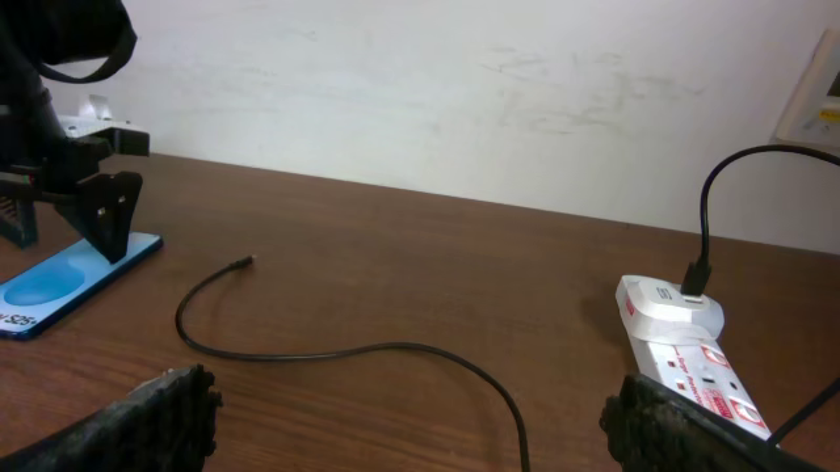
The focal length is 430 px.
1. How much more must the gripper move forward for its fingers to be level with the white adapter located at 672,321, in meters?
The white adapter located at 672,321: 0.201 meters.
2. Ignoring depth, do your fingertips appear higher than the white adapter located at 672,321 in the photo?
No.
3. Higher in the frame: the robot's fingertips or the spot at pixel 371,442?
The robot's fingertips are higher in the frame.
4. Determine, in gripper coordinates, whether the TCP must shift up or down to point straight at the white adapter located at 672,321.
It's down.
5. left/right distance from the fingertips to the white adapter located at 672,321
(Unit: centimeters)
From here, 19.9 centimeters to the right.
